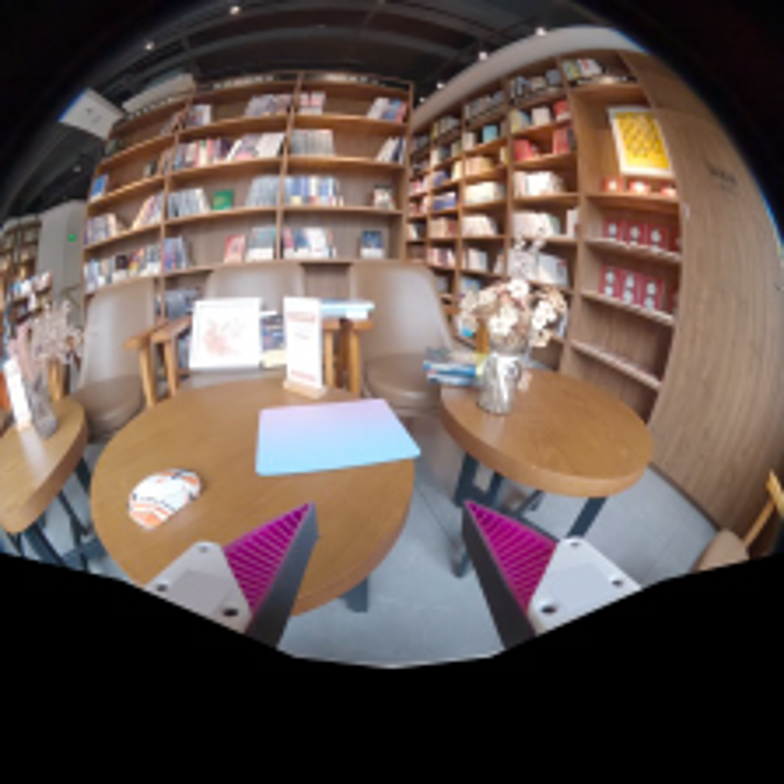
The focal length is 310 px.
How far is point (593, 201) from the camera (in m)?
1.468
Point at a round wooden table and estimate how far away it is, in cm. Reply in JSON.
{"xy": [211, 456], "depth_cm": 42.7}
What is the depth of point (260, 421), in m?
0.535
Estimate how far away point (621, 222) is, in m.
1.363
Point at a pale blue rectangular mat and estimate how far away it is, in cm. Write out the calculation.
Location: (337, 439)
Endpoints: (257, 444), (404, 429)
Size in the image = √((404 − 257)² + (444 − 429)²) = 148 px
Physical size ≈ 25.8 cm
Distance from the camera = focal length × physical size / size in the image = 310 × 25.8 / 148 = 54.0 cm
